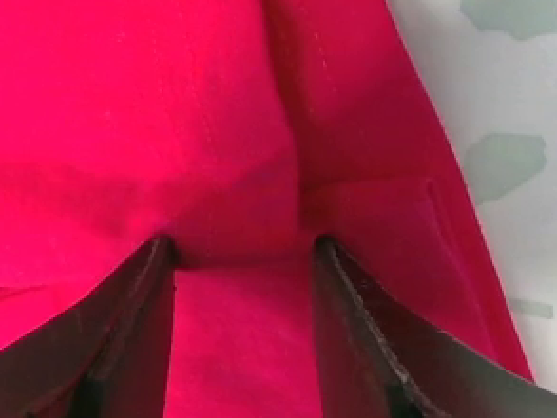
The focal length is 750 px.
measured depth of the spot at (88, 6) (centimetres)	13.8
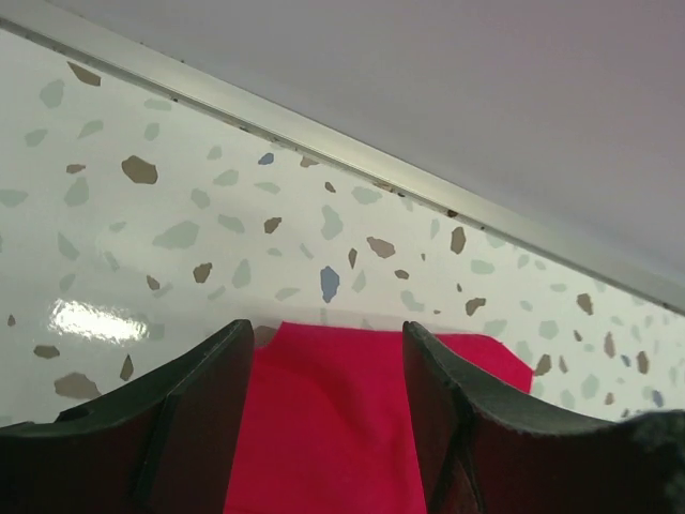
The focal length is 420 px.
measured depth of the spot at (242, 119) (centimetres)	25.8
